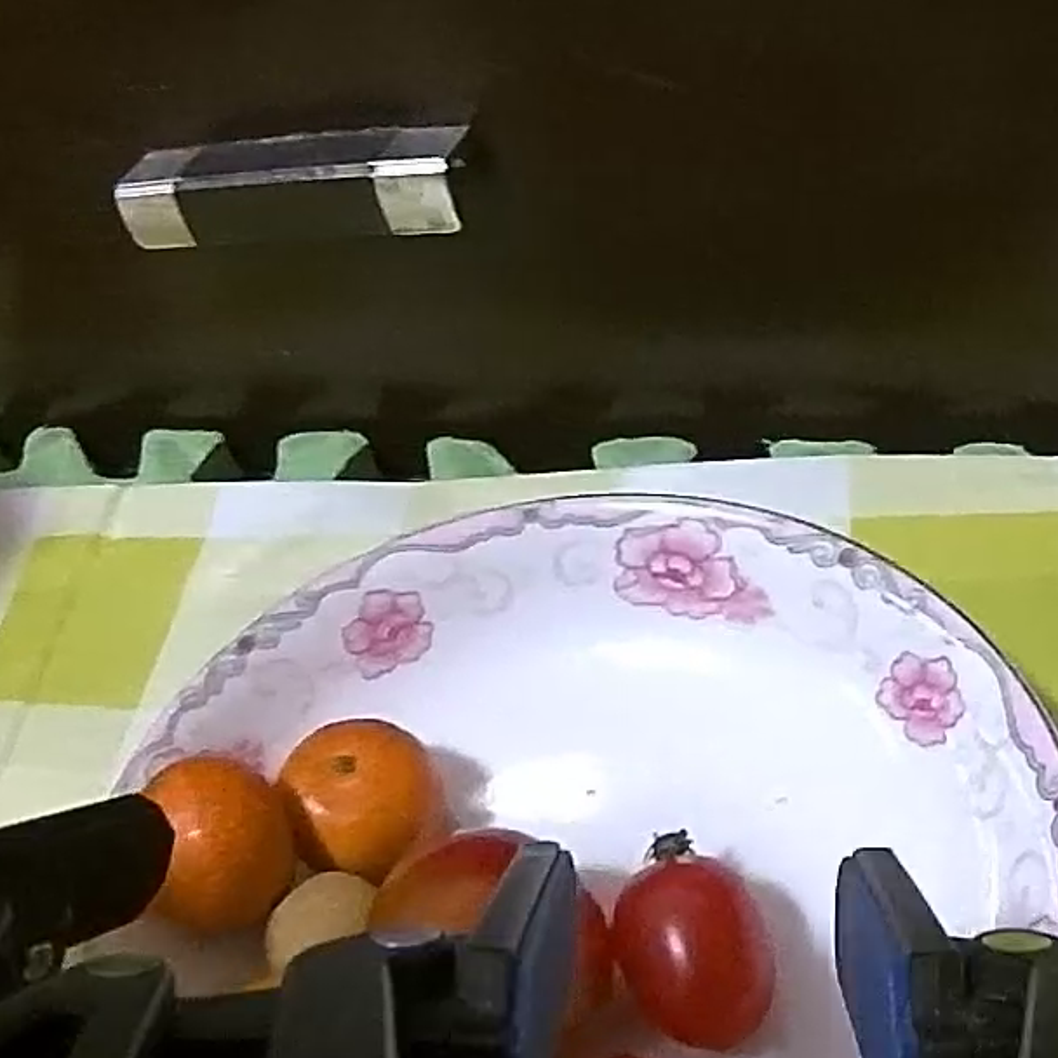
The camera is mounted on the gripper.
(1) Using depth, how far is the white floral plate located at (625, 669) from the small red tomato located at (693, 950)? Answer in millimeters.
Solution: 80 mm.
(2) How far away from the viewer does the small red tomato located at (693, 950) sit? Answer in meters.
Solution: 0.209 m.
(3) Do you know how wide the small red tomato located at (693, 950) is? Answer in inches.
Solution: 1.2 in.
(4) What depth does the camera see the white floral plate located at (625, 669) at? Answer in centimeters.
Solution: 27.5 cm.
